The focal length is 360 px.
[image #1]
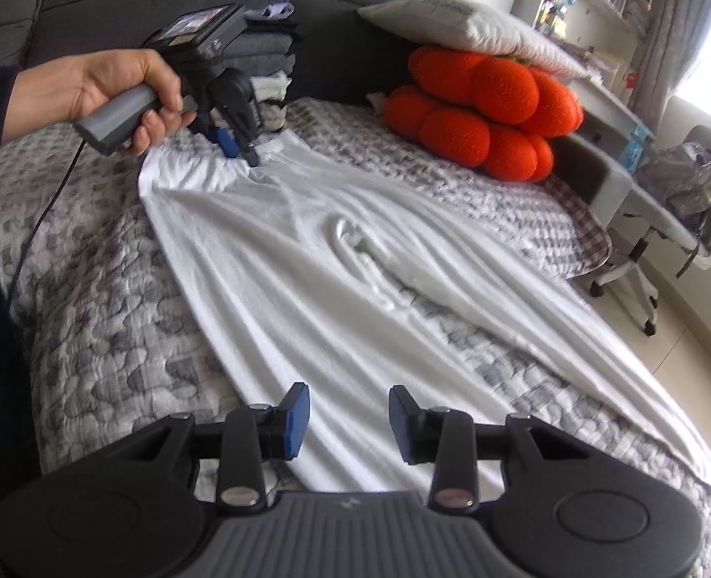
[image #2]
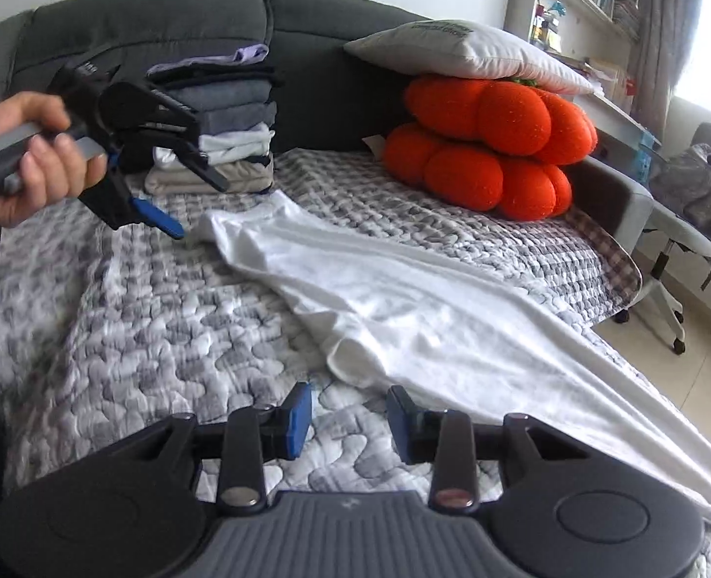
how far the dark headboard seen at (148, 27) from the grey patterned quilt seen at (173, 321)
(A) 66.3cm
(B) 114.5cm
A
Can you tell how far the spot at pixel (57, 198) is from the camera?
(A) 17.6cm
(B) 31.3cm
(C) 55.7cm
A
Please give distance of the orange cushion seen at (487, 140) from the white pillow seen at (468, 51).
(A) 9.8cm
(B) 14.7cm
B
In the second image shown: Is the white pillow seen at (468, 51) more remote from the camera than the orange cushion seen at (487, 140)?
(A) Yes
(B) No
B
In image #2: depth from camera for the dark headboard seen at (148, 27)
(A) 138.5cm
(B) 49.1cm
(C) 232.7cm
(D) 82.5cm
B
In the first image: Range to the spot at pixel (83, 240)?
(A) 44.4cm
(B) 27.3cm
B
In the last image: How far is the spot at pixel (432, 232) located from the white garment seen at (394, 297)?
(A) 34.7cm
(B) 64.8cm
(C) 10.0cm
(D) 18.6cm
D
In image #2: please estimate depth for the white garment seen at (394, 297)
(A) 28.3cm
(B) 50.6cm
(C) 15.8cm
A
